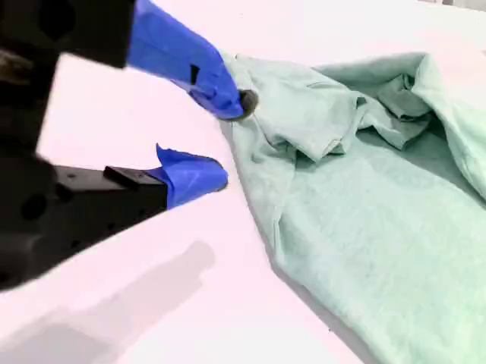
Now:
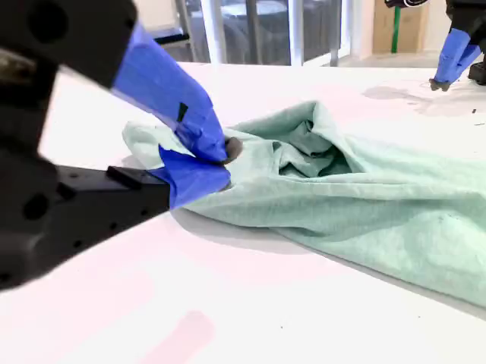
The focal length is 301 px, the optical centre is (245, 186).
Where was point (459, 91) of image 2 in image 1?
out of view
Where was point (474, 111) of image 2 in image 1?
out of view
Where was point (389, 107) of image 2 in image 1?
out of view
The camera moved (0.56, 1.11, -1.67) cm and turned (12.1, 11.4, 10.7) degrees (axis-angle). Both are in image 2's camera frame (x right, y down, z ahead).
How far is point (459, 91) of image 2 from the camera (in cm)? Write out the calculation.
Same point in image 1: out of view, so can't triangulate
Estimated depth ≈ 28.4 cm
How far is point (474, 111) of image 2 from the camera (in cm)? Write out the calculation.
Same point in image 1: out of view, so can't triangulate
Estimated depth ≈ 23.9 cm
